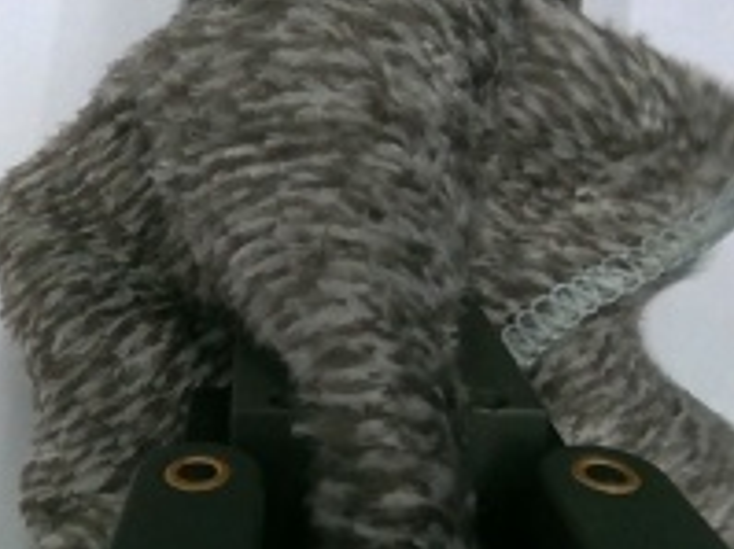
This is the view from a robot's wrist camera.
Distance of the point at x=348, y=307 from the lens (centimetres)? Round it. Just the number. -> 8
Distance of the fuzzy grey cloth near x=367, y=270 from the lens (centimetres)? Round it. Just the number. -> 8
Distance of the point at x=521, y=525 from the lens (centimetres)? Round it. Just the number. -> 8
Distance of the point at x=566, y=536 from the lens (centimetres)? Round it. Just the number. -> 7
Distance of the point at x=717, y=289 from the lens (centimetres)? Round it. Just the number. -> 17
Distance of the point at x=367, y=373 from the lens (centimetres)? Round it. Just the number. -> 7
Going by depth from the camera, is the point at x=396, y=495 the nearer one relative to the point at x=71, y=38? True or false? -> true
